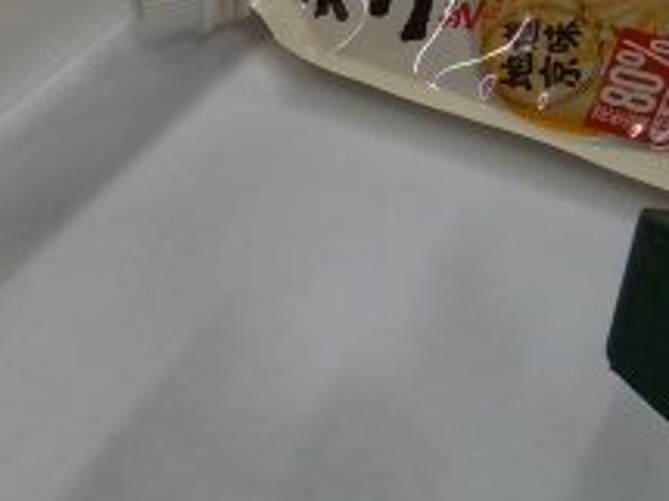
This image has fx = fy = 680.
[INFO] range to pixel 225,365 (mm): 135
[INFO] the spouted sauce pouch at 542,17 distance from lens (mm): 158
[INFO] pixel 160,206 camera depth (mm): 153
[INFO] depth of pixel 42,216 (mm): 151
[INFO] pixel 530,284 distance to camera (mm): 145
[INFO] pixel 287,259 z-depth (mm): 147
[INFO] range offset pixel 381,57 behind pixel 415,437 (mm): 33
